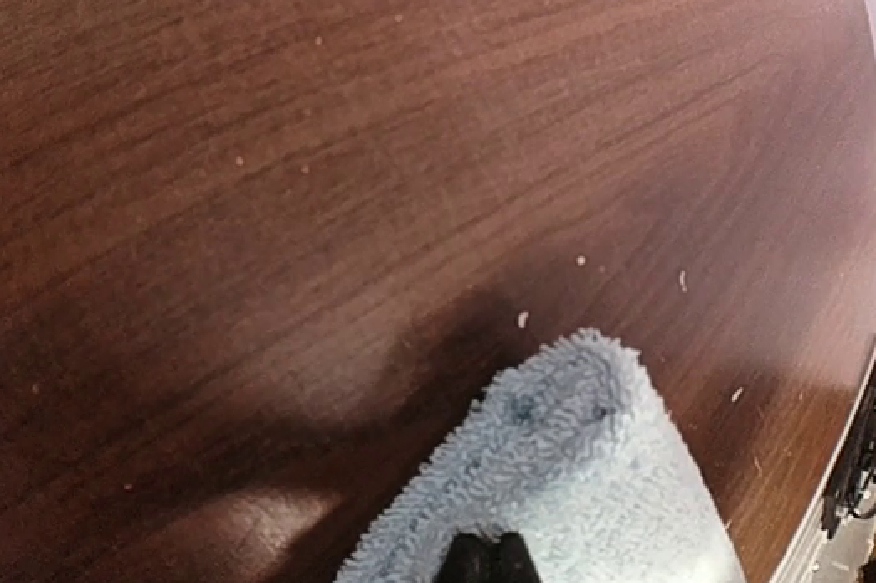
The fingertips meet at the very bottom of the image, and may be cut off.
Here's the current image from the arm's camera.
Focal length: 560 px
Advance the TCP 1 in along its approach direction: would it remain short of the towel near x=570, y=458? No.
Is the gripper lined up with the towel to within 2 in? Yes.
